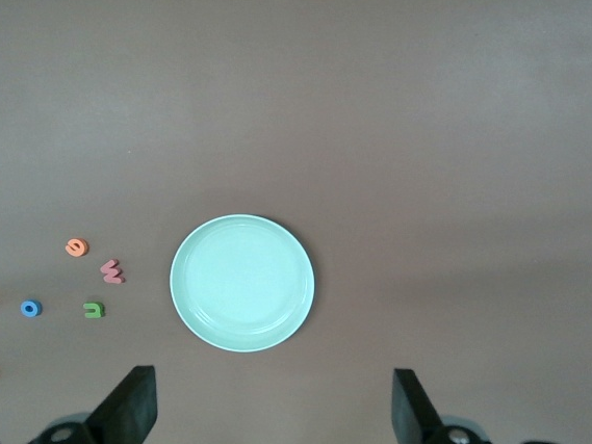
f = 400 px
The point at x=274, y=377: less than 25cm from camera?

nope

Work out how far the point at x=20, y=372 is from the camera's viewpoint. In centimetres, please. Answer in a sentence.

In this image, the depth of the point at x=20, y=372 is roughly 61.9cm.

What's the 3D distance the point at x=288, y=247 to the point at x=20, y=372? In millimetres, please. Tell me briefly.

Straight-line distance, the point at x=288, y=247 to the point at x=20, y=372: 464mm.

